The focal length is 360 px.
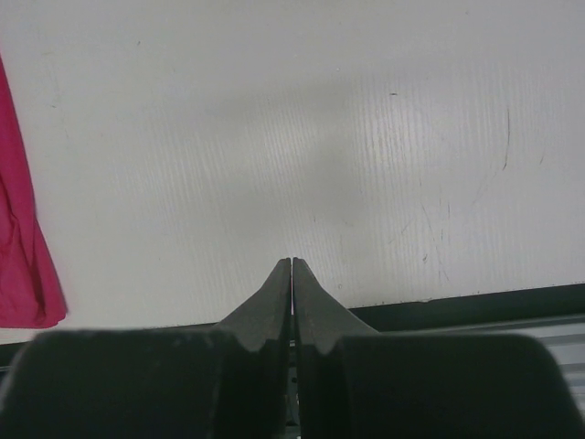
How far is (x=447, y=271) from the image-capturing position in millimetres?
328

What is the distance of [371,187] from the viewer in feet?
1.045

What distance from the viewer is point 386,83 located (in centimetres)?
29.6

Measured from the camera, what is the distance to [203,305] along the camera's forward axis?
360mm

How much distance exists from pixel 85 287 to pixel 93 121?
170 mm

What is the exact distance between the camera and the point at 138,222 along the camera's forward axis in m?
0.345

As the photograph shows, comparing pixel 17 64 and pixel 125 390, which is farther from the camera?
pixel 17 64

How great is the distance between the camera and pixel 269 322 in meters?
0.082

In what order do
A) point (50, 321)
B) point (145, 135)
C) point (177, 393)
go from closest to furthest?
point (177, 393) < point (145, 135) < point (50, 321)

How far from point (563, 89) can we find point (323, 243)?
9.18 inches

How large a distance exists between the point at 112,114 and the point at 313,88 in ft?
0.604

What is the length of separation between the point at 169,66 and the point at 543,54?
0.309 meters

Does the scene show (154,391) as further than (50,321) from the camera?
No

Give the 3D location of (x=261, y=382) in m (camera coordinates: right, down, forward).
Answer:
(-0.005, 0.021, 0.048)

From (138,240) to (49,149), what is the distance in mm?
118

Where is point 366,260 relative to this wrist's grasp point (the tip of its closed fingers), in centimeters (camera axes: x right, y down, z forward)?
(6.3, 1.5, 18.8)

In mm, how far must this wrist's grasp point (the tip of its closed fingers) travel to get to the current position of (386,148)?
194

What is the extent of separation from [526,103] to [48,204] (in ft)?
1.458

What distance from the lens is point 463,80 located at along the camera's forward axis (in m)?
0.290

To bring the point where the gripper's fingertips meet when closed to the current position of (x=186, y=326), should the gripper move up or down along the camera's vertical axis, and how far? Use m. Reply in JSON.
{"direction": "down", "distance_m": 0.085}

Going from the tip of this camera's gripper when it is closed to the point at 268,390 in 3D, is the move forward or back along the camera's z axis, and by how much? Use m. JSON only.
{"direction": "back", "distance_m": 0.098}

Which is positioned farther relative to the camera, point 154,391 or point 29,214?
point 29,214

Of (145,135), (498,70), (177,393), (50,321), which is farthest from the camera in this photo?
(50,321)

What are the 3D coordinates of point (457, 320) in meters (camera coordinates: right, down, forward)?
(0.145, 0.088, 0.331)

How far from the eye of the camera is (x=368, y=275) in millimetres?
338

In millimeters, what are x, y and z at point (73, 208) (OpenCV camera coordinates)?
(-226, -17, 346)

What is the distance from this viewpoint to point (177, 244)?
0.348 meters
